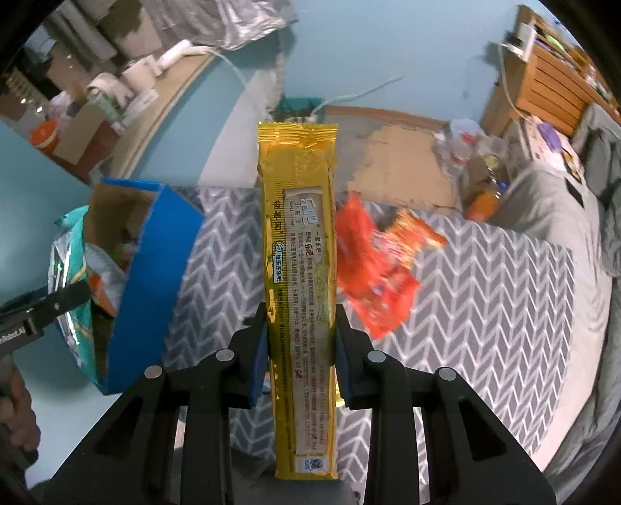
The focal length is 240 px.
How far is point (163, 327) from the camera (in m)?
0.31
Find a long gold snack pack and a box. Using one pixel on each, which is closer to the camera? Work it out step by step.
Long gold snack pack: pixel (298, 253), depth ≈ 10.8 cm
Box: pixel (155, 280), depth ≈ 27.5 cm
Depths: 10.8 < 27.5
Closer to the camera: long gold snack pack
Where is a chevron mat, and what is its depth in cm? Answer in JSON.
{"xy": [485, 291], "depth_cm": 24.5}
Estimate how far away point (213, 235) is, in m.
0.35
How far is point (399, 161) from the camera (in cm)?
108.5
